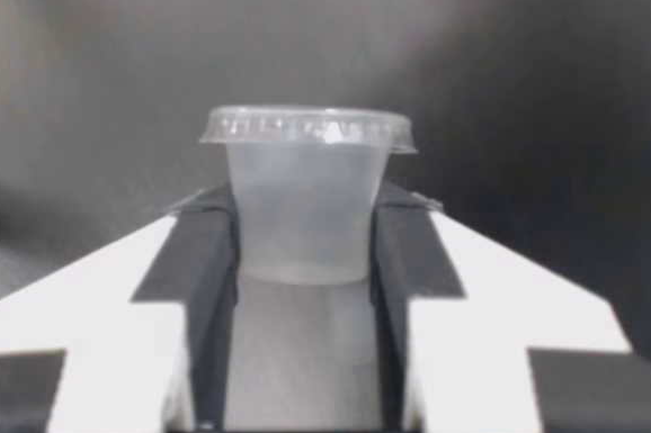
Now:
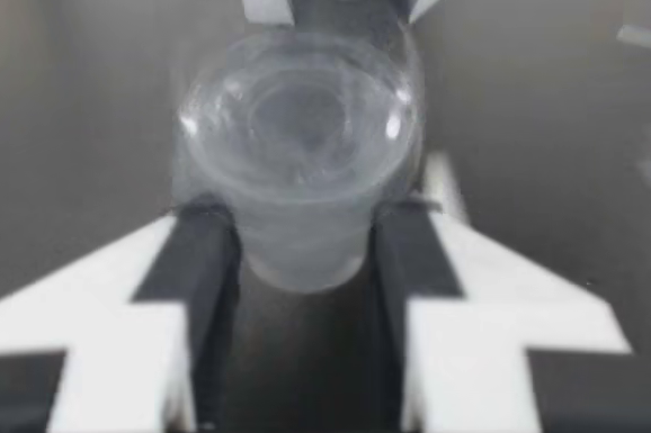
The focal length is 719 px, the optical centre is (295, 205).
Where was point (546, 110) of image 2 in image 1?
out of view
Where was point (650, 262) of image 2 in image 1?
out of view
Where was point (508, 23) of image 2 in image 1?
out of view
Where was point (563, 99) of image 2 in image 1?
out of view
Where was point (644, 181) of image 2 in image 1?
out of view
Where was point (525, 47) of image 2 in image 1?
out of view
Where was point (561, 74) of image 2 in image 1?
out of view
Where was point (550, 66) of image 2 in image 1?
out of view
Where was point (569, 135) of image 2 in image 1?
out of view
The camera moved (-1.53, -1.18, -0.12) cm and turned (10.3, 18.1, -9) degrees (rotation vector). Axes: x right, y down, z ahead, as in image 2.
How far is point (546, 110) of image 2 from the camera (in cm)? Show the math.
Match in image 1: out of view, so can't triangulate
Depth by eye: about 32.6 cm
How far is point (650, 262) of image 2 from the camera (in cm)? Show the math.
Match in image 1: out of view, so can't triangulate
Depth by eye: about 25.7 cm
